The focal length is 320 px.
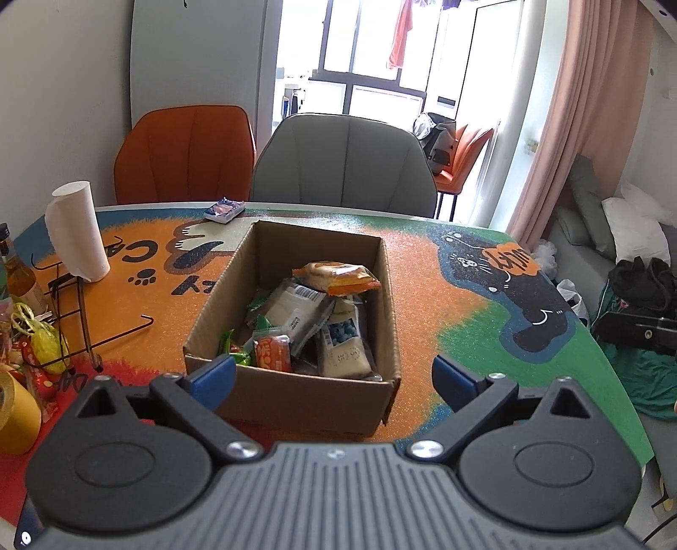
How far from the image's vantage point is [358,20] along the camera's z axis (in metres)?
2.283

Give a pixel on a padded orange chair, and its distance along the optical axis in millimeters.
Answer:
[186, 152], 835 millimeters

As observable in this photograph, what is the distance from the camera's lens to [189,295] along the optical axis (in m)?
0.389

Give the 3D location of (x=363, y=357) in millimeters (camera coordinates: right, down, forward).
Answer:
(24, 64, 268)

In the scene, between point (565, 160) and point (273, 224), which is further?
point (565, 160)

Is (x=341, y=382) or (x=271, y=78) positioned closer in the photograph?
(x=341, y=382)

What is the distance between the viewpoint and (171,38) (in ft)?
2.231

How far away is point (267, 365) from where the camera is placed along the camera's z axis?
0.253m

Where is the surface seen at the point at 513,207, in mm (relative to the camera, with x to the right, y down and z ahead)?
(1196, -514, 1839)

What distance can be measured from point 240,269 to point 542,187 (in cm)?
199.2

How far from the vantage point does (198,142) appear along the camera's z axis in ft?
2.723

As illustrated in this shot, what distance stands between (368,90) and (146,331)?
3.250 meters

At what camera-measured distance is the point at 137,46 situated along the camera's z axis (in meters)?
0.666

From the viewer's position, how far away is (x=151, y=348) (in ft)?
1.020

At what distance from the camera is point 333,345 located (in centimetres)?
28.0

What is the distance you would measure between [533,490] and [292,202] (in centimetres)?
77.9

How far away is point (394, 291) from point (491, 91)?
2.063 metres

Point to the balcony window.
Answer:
(375,39)

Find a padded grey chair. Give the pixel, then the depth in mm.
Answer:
[342, 165], 796 mm

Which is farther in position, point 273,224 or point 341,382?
point 273,224
